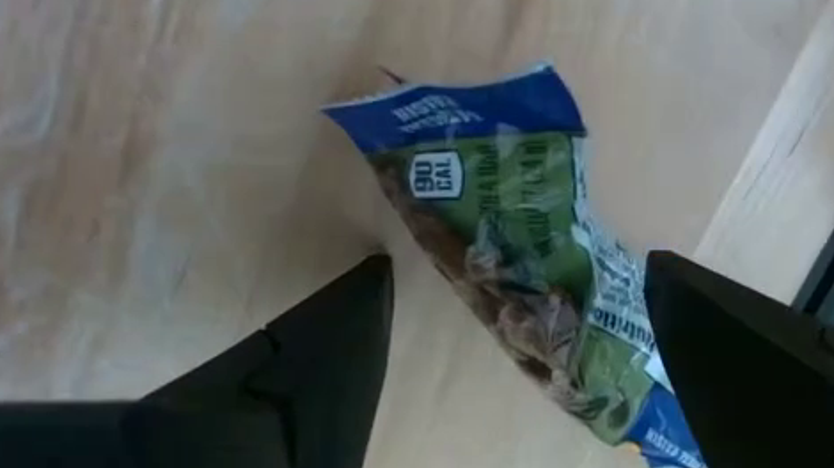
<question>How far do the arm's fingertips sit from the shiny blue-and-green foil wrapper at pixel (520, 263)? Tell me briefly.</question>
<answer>Roughly 0.012 meters.</answer>
